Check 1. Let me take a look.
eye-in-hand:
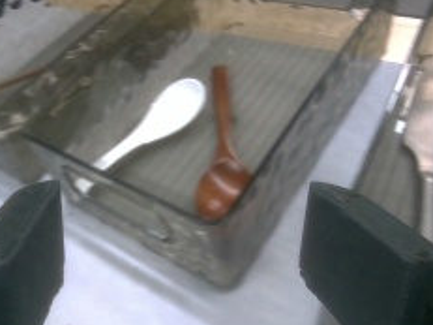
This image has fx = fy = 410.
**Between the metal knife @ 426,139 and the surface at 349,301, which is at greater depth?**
the metal knife @ 426,139

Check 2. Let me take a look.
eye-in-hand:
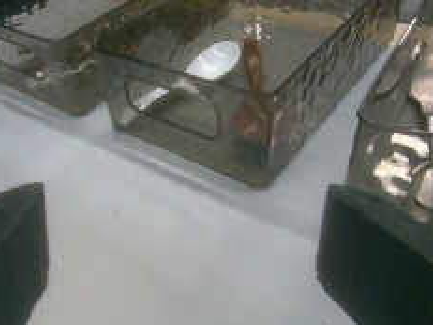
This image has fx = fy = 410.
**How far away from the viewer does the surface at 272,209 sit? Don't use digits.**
twenty-eight centimetres

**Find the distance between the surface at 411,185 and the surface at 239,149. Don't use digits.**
ten centimetres

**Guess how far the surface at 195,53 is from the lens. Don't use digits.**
forty-three centimetres

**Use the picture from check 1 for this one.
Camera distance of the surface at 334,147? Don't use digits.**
thirty-one centimetres

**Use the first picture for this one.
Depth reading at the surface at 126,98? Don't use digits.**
thirty-three centimetres

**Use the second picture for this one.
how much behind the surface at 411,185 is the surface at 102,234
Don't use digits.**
four centimetres

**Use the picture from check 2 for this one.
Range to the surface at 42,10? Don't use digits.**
forty-six centimetres

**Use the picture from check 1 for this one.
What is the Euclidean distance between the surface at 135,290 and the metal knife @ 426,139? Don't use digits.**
twenty-two centimetres

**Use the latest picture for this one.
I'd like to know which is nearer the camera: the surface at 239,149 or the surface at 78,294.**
the surface at 78,294

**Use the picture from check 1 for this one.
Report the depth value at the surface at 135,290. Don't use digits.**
twenty-five centimetres

